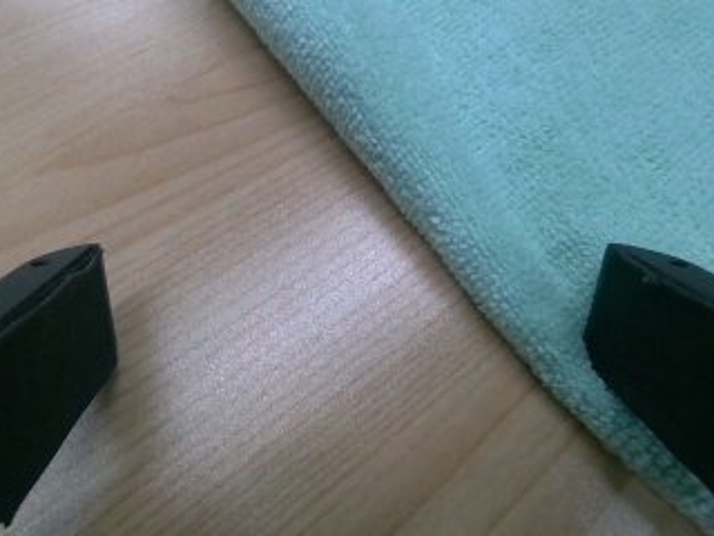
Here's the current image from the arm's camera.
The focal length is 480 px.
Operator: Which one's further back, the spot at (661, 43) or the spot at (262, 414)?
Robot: spot at (661, 43)
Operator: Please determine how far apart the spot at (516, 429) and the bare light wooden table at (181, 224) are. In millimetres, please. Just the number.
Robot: 80
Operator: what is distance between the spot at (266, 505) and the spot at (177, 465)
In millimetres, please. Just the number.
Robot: 18
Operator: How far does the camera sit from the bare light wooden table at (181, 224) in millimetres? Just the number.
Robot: 104
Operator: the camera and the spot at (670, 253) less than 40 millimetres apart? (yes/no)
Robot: No
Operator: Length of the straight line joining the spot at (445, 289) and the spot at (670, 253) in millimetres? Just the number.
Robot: 42
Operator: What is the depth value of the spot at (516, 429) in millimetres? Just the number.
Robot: 94
